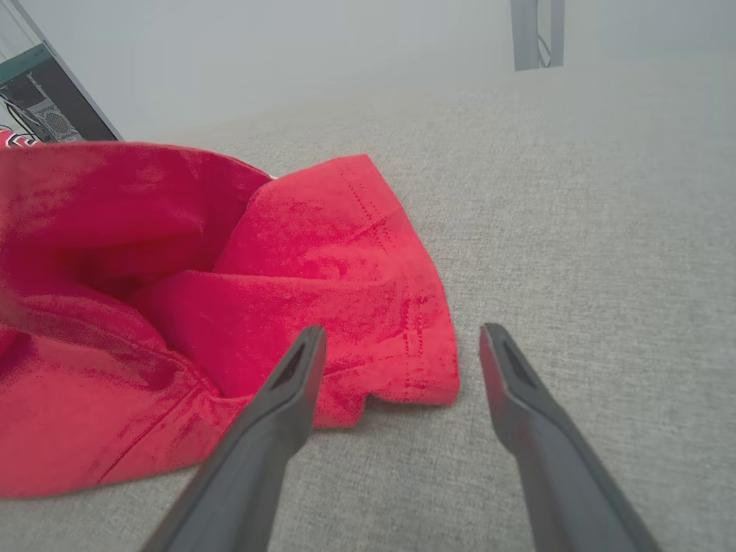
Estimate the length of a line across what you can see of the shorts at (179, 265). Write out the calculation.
True span ≈ 11.7 cm
Opposite edges: (179, 146), (179, 468)
Span in pixels = 468 − 146 = 322 px
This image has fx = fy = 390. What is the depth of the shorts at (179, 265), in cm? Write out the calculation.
Depth = focal length × true span / span in pixels = 390 × 11.7 / 322 = 14.2 cm
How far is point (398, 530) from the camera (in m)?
0.104
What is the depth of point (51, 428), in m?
0.150
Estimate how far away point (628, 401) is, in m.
0.111
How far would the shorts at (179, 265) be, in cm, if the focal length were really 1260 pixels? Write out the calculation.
Depth = focal length × true span / span in pixels = 1260 × 11.7 / 322 = 45.8 cm
